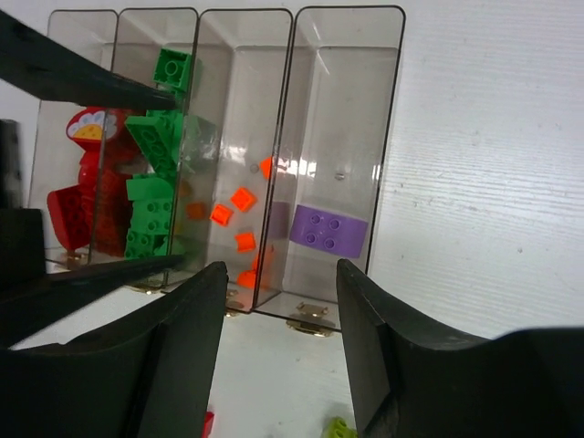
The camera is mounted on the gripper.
Q1. If a cursor that belongs on the purple brick seen at 333,233 sat on the small orange brick seen at 244,200 instead, which way would it be off, left or right?
A1. left

Q2. From this camera angle, which side of the purple brick seen at 333,233 should you avoid searching to find the small orange brick seen at 244,200: left or right?
A2. right

